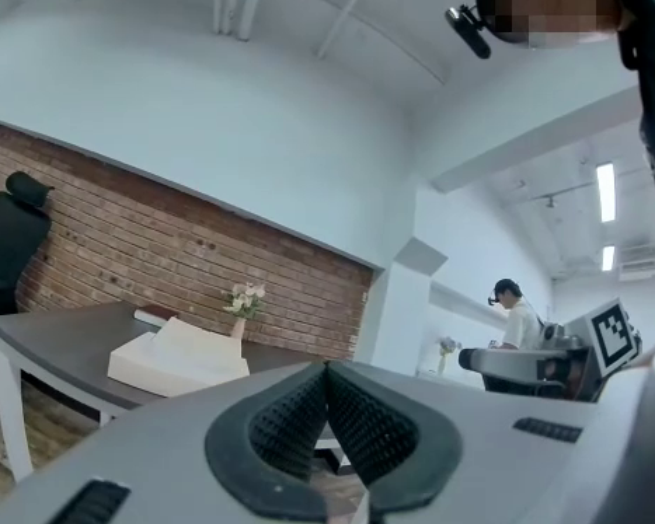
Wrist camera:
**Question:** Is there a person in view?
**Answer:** Yes

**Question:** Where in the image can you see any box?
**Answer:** column 177, row 360

